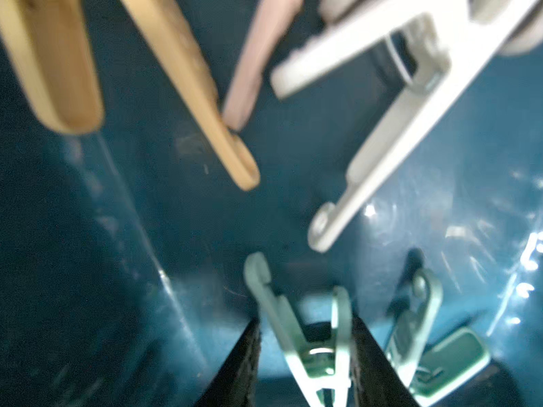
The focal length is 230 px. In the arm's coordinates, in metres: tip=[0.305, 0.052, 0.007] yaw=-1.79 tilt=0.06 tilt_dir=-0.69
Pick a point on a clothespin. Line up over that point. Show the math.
Clothespin: pixel (319, 355)
Spot straight below the gripper: (300, 331)
Error right in the image ≈ 0.007 m
Error up in the image ≈ -0.003 m
Image right, in the arm's axes = (cos(yaw), sin(yaw)) = (cos(-1.79), sin(-1.79)) = (-0.217, -0.976)
Image up, in the arm's axes = (-sin(yaw), cos(yaw)) = (0.976, -0.217)
Move = error right × image right + error up × image up = 0.007 × (-0.217, -0.976) + (-0.003) × (0.976, -0.217) = (-0.004, -0.006) m
Target = tip + move = (0.305, 0.052) + (-0.004, -0.006) = (0.301, 0.046) m
Length of the move = √((-0.004)² + (-0.006)²) = 0.007 m
Lined up before moving (within 0.02 m)? 0.007 < 0.02, so yes
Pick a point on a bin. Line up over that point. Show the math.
Bin: pixel (66, 284)
Spot straight below the gripper: (300, 331)
Error right in the image ≈ -0.060 m
Error up in the image ≈ 0.043 m
Image right, in the arm's axes = (cos(yaw), sin(yaw)) = (cos(-1.79), sin(-1.79)) = (-0.217, -0.976)
Image up, in the arm's axes = (-sin(yaw), cos(yaw)) = (0.976, -0.217)
Move = error right × image right + error up × image up = -0.060 × (-0.217, -0.976) + 0.043 × (0.976, -0.217) = (0.055, 0.049) m
Target = tip + move = (0.305, 0.052) + (0.055, 0.049) = (0.360, 0.101) m
Length of the move = √(0.055² + 0.049²) = 0.074 m
Lined up before moving (within 0.02 m)? 0.074 ≥ 0.02, so no
